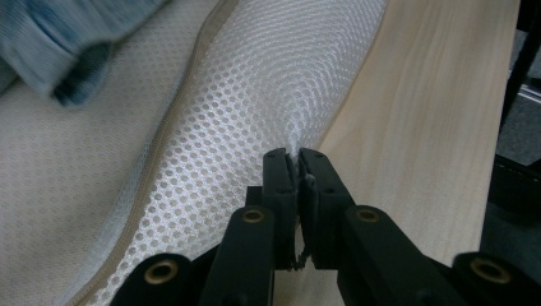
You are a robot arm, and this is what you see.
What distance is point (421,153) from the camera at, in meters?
Close to 0.126 meters.

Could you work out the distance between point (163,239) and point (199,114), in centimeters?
roughly 4.6 centimeters

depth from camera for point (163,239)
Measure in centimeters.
Point (163,239) sits about 9.0 centimeters away.

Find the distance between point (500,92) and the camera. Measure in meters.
Roughly 0.141 meters.

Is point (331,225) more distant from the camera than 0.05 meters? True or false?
true

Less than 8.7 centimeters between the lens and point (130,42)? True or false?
false

